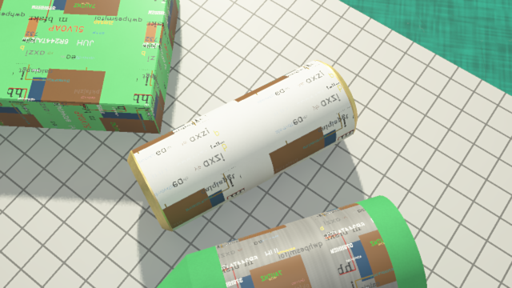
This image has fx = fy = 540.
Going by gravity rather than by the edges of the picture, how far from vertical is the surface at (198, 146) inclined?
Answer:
Roughly 90 degrees
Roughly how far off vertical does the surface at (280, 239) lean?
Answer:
Roughly 52 degrees
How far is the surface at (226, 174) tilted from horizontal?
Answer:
Roughly 48 degrees
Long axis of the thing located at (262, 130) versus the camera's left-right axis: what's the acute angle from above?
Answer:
Roughly 30 degrees
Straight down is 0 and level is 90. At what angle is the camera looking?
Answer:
Roughly 25 degrees
